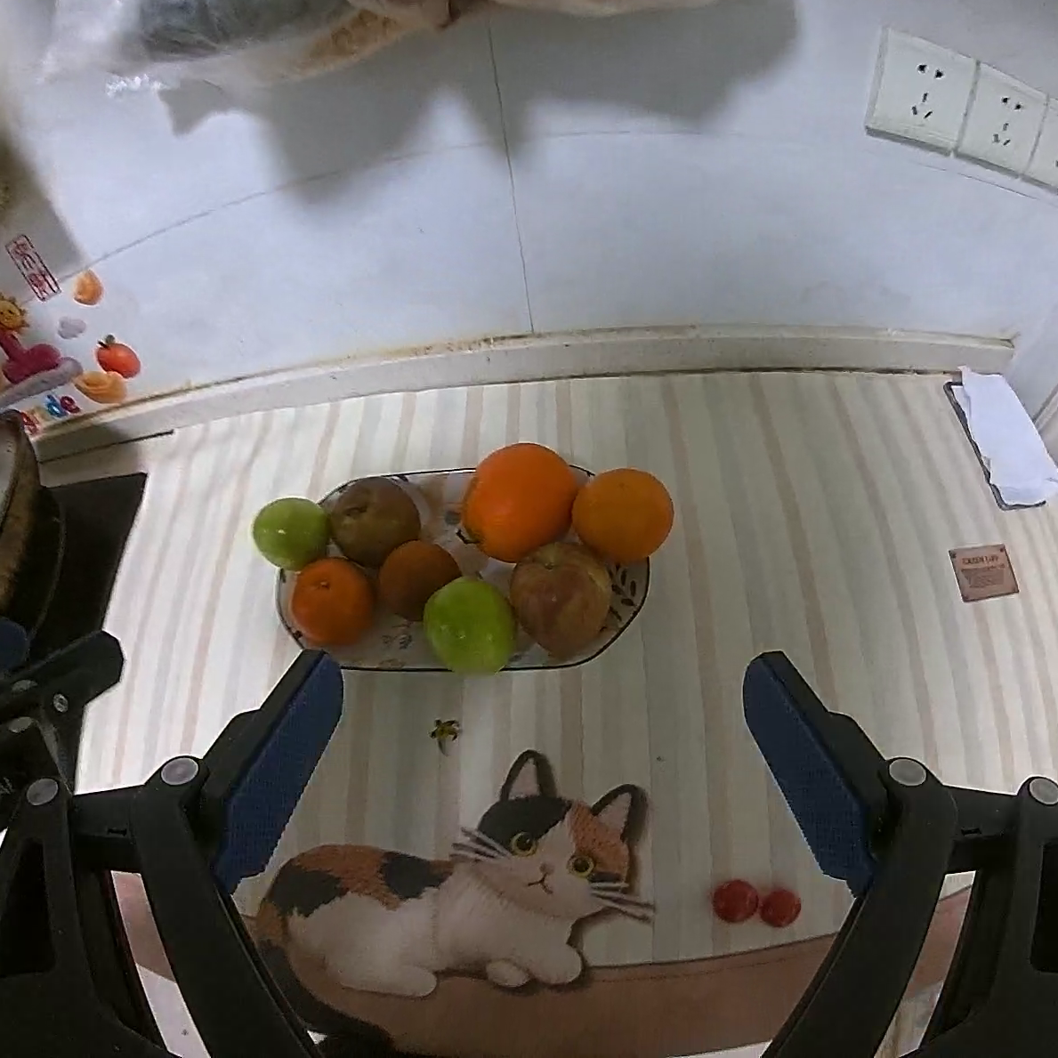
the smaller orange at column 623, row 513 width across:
6.2 cm
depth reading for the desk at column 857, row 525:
39.8 cm
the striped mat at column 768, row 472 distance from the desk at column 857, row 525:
8.9 cm
